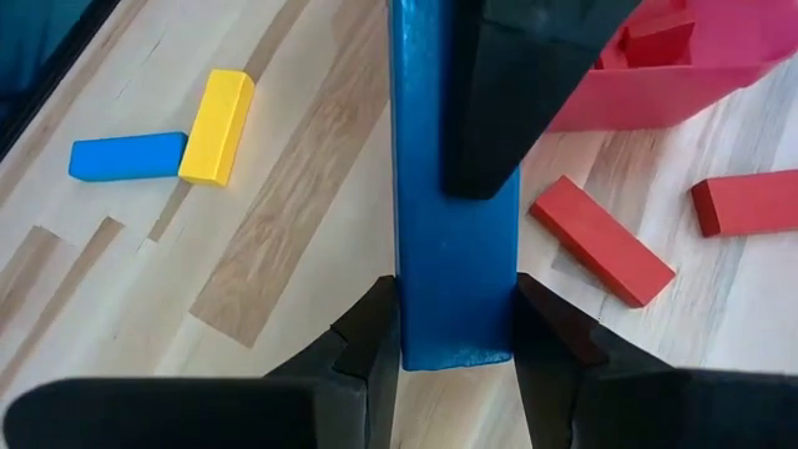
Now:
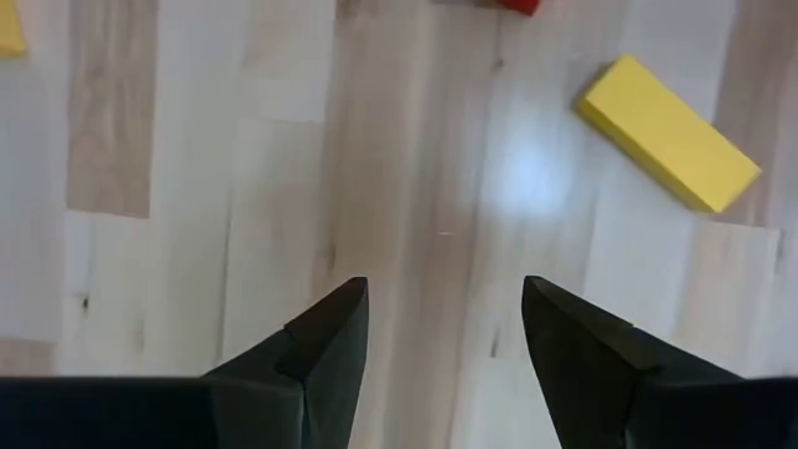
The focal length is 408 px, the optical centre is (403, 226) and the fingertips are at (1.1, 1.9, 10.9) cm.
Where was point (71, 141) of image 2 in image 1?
[221, 261]
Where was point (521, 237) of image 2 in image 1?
out of view
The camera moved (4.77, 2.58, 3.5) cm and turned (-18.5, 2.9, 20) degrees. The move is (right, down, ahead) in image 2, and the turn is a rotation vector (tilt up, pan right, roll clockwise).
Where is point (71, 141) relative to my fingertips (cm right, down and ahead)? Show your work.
In image 1: (221, 261)
Lens distortion: small
Without the rotation = (221, 261) rotated by (18.5, -2.9, -20) degrees = (197, 196)
Shift in x = 197 - 71 = 126 px
Pixels from centre = 197 - 403 = -206 px
Depth = (focal length · move right - pixels from centre · move ahead) / shift = (408 · 4.77 - (-206) · 3.5) / 126 = (1946.16 - (-721)) / 126 = 2667.16 / 126 = 21.2 cm
Right of the camera ≈ -17.5 cm
Down from the camera ≈ -4.5 cm
Offset = (right, down, depth) - fingertips = (-17.5, -4.5, 21.2) - (1.1, 1.9, 10.9) = (-18.6, -6.4, 10.3) cm
Is that point where the fingertips would close? no
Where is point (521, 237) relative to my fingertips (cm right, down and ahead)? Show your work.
In image 1: out of view, so can't triangulate
Depth by eye ≈ 19.1 cm
Right of the camera = (x - centre x) · depth / focal length = (521 - 403) · 19.1 / 408 = 5.5 cm
Down from the camera = (y - centre y) · depth / focal length = (237 - 226) · 19.1 / 408 = 0.5 cm
Offset = (right, down, depth) - fingertips = (5.5, 0.5, 19.1) - (1.1, 1.9, 10.9) = (4.4, -1.4, 8.2) cm
Is that point where the fingertips would close? no
